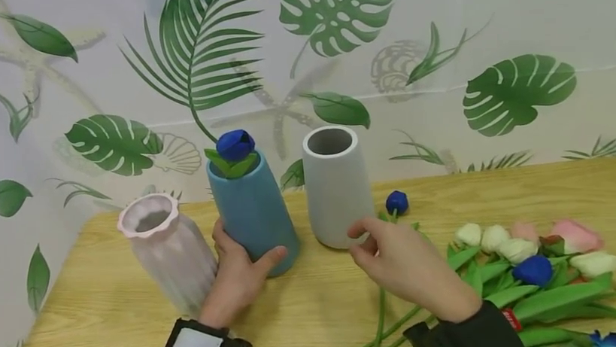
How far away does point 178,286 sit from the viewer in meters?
0.466

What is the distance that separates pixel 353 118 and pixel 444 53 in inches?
5.90

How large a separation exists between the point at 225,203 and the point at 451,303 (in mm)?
265

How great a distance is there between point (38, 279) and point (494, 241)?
2.176ft

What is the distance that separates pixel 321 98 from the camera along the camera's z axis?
0.545 metres

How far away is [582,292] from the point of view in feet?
1.526

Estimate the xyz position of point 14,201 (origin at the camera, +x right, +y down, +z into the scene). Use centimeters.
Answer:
(-41.8, 4.6, 52.0)

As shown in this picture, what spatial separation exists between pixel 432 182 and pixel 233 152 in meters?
0.426

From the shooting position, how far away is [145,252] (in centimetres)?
41.6

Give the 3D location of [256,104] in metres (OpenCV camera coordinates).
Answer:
(-0.074, -0.110, 0.547)

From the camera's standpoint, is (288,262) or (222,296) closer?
(222,296)

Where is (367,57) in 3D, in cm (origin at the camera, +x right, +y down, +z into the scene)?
(7.5, -16.5, 49.9)

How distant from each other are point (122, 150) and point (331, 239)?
36.3 cm

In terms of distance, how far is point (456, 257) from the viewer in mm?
551

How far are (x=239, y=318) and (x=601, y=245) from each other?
464 millimetres

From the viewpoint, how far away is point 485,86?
1.786ft

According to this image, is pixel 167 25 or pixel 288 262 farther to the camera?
pixel 288 262

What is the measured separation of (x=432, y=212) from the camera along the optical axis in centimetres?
62.8

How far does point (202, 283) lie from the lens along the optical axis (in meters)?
0.484

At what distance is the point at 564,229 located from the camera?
52.8cm
